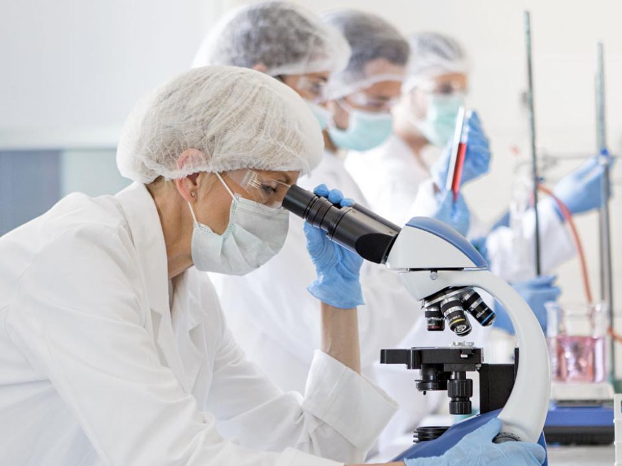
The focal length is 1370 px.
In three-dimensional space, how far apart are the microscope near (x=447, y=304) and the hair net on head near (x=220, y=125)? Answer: Close to 0.37 meters.
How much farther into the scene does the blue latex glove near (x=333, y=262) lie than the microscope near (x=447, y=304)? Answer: by 0.31 meters
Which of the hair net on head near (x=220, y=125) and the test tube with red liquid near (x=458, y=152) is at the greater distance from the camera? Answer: That's the test tube with red liquid.
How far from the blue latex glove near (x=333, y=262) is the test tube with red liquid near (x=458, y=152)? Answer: About 0.62 meters apart.
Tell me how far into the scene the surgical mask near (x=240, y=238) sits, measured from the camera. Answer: Looks like 1.69 meters.
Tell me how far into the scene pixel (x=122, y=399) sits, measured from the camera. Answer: About 1.42 meters.
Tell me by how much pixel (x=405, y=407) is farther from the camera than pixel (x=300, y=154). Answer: Around 1.08 meters deeper.
